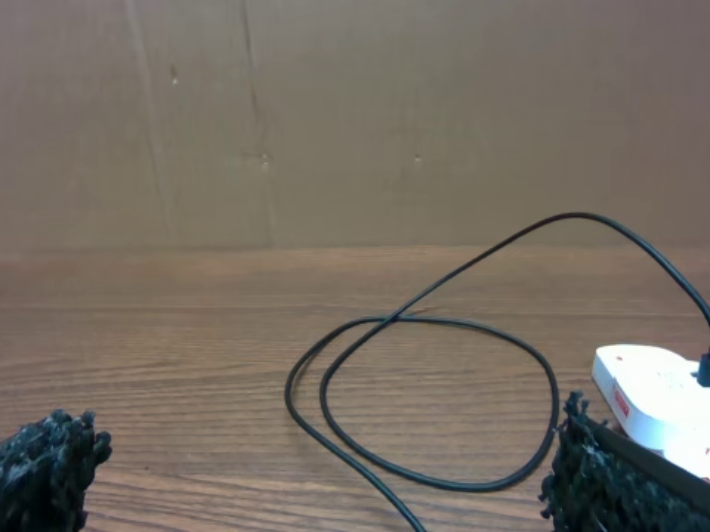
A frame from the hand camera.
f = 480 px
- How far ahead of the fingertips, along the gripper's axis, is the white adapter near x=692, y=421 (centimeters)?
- 13.4 cm
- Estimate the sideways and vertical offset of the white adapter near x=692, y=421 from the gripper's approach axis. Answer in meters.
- 0.202 m right / 0.119 m down
